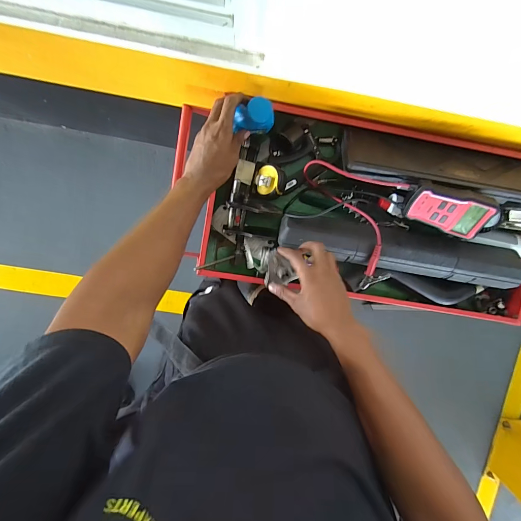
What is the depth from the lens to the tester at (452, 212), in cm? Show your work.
Edges: (410, 197), (489, 222)
Real span parallel to the image plane ≈ 15.0 cm
Apparent span = √((489 - 410)² + (222 - 197)²) = 83 px
Focal length ≈ 310 px
Depth = focal length × real span / apparent span = 310 × 15.0 / 83 = 56.0 cm
